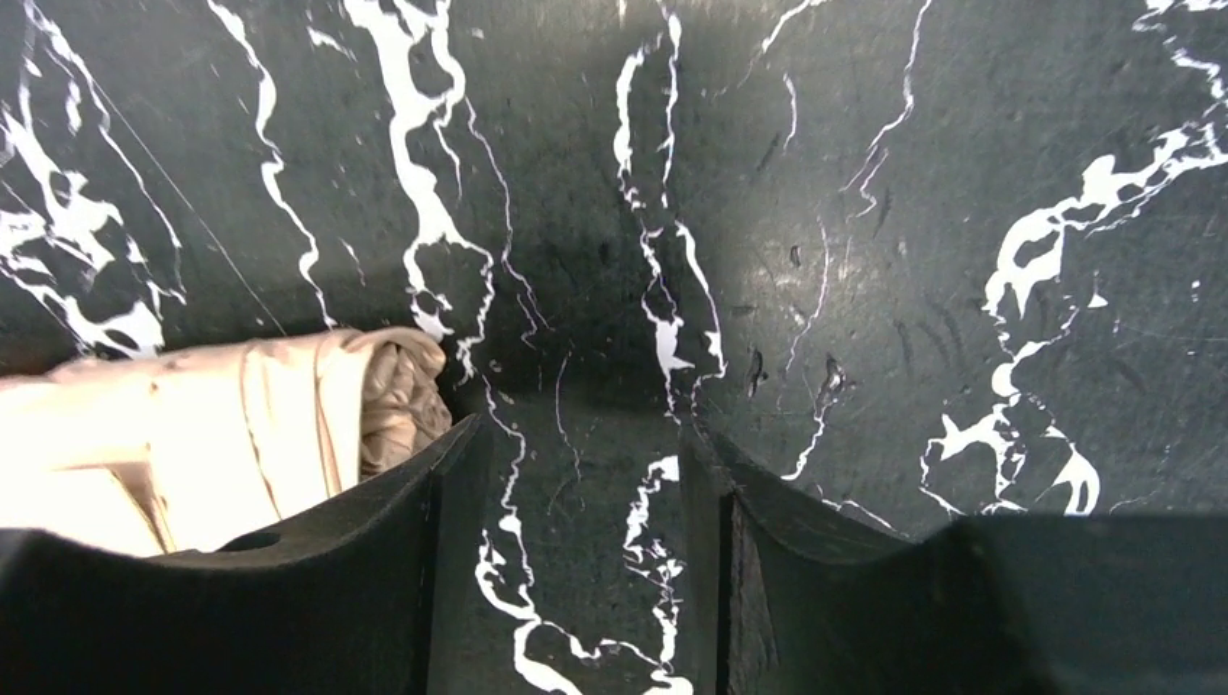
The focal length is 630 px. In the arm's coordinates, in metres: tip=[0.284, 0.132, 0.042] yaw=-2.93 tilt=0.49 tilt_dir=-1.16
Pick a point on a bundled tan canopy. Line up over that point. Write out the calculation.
Bundled tan canopy: pixel (173, 449)
Where the gripper would land: (596, 376)
Offset right in the picture ≈ -0.090 m
Offset up in the picture ≈ 0.001 m
Picture right, in the arm's axes = (cos(yaw), sin(yaw)) = (cos(-2.93), sin(-2.93)) = (-0.978, -0.210)
Picture up, in the arm's axes = (-sin(yaw), cos(yaw)) = (0.210, -0.978)
Move = offset right · picture right + offset up · picture up = -0.090 · (-0.978, -0.210) + 0.001 · (0.210, -0.978) = (0.088, 0.018) m
Goal = tip + move = (0.284, 0.132) + (0.088, 0.018) = (0.372, 0.150) m
Distance to move = √(0.088² + 0.018²) = 0.090 m
Lined up before moving (within 0.02 m)? 0.090 ≥ 0.02, so no
